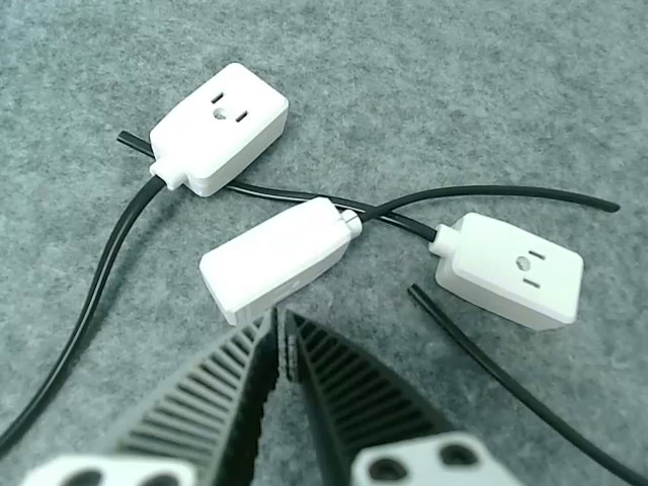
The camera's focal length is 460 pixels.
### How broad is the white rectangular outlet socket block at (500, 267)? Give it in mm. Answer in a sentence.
The true width of the white rectangular outlet socket block at (500, 267) is 28 millimetres.

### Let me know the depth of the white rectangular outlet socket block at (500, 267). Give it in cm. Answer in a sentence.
The camera sees the white rectangular outlet socket block at (500, 267) at a depth of 14 centimetres.

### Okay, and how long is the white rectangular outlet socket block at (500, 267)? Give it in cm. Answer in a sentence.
Physically, the white rectangular outlet socket block at (500, 267) is about 5 centimetres in length.

